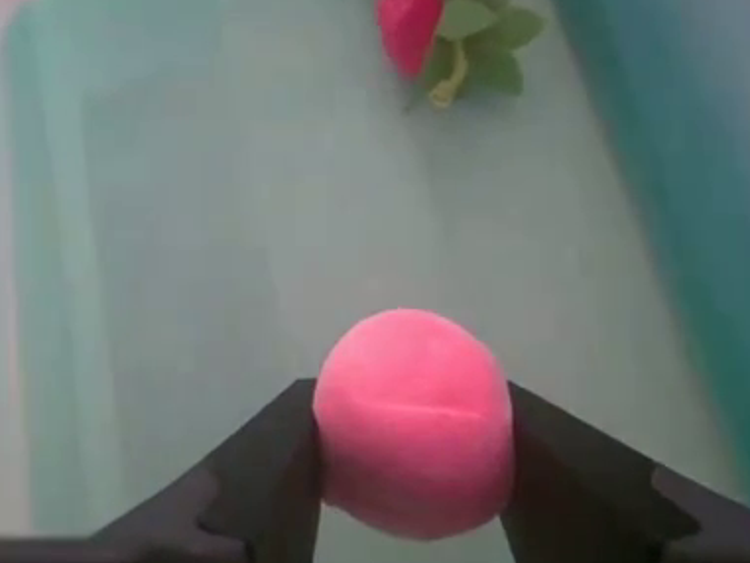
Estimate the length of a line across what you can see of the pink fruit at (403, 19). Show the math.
Actual size ≈ 1.6 cm
Opposite edges: (378, 19), (439, 19)
Size in the image = 439 − 378 = 61 px
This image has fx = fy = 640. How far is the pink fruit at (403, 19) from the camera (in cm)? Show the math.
Depth = focal length × actual size / size in the image = 640 × 1.6 / 61 = 16.8 cm
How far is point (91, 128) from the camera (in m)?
0.191
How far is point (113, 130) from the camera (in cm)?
19.0
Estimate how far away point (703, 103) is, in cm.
14.0
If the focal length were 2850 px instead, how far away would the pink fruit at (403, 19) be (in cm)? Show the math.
Depth = focal length × actual size / size in the image = 2850 × 1.6 / 61 = 74.8 cm
